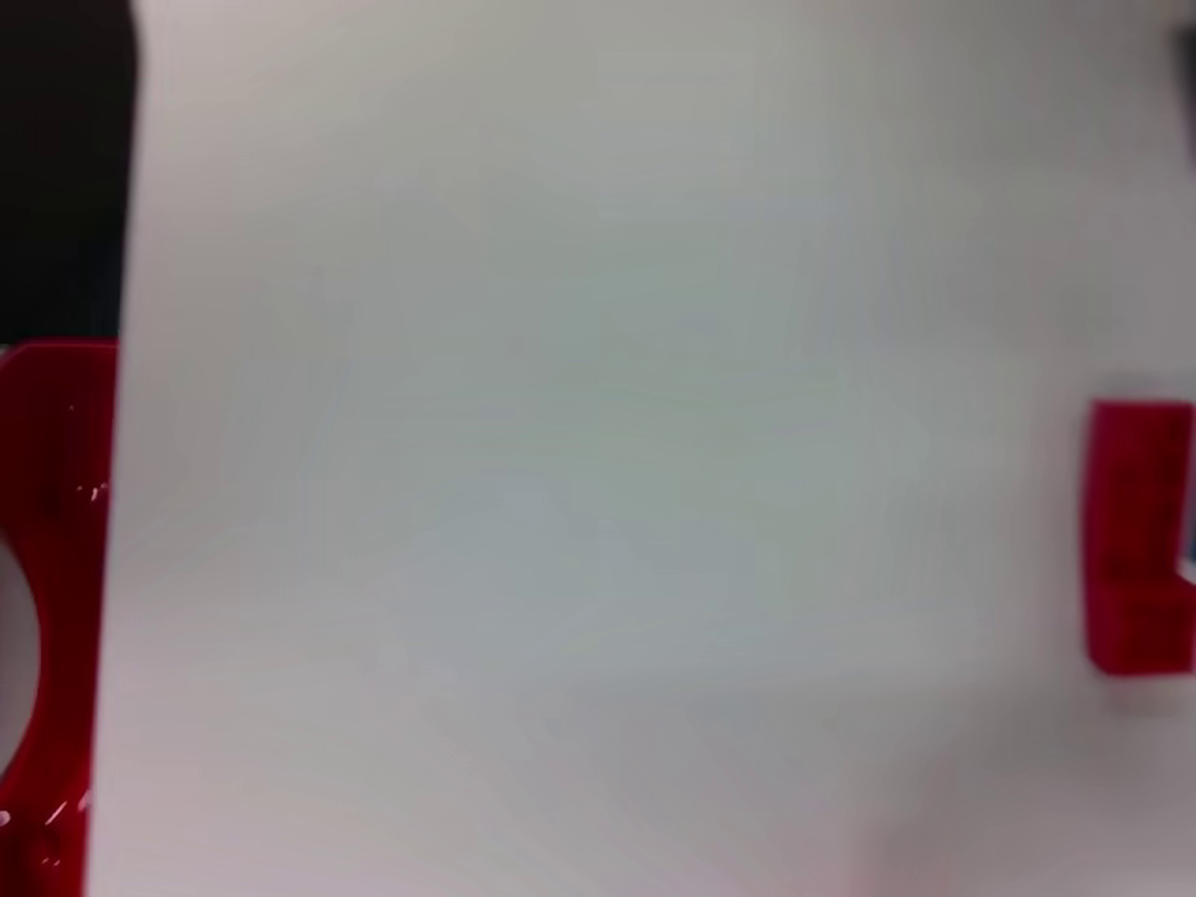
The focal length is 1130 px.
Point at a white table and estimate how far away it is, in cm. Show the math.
Location: (598, 469)
Edge pixels: (118, 448), (1084, 448)
Span in pixels = 1084 − 118 = 966 px
Real span ≈ 18.0 cm
Depth = focal length × real span ÷ span in pixels = 1130 × 18.0 ÷ 966 = 21.1 cm
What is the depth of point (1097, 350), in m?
0.216
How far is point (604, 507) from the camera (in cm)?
21.2
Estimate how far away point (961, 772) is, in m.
0.206
